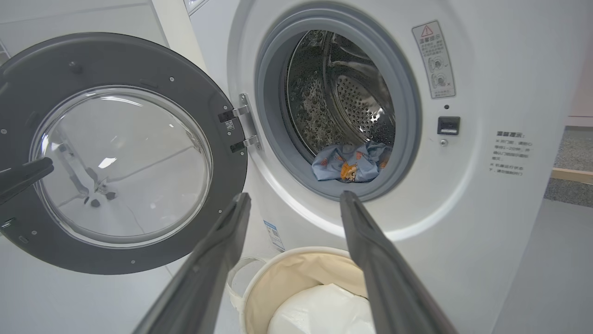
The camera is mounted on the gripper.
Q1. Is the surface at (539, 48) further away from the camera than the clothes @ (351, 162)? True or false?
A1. false

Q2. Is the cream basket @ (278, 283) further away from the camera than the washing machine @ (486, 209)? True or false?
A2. true

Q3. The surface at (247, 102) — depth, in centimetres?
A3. 51.2 centimetres

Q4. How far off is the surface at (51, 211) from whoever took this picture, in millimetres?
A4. 360 millimetres

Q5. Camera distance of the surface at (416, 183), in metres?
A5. 0.324 metres

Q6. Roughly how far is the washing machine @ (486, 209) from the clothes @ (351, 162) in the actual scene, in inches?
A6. 10.0 inches

